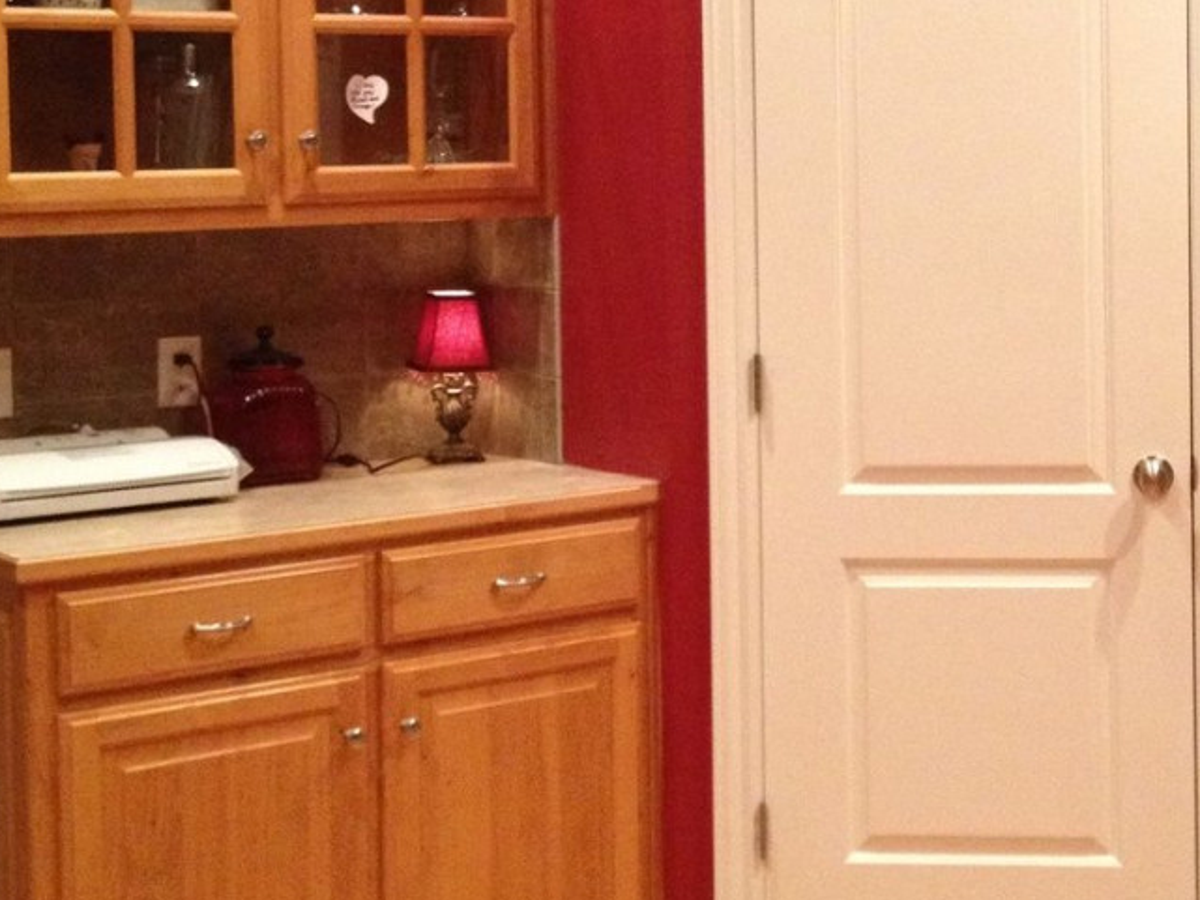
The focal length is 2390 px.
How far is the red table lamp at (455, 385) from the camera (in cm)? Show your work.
Edge pixels: (450, 287), (450, 464)
Real size ≈ 29.8 cm
Apparent size = 464 − 287 = 177 px
Distance = focal length × real size / apparent size = 2390 × 29.8 / 177 = 402.4 cm
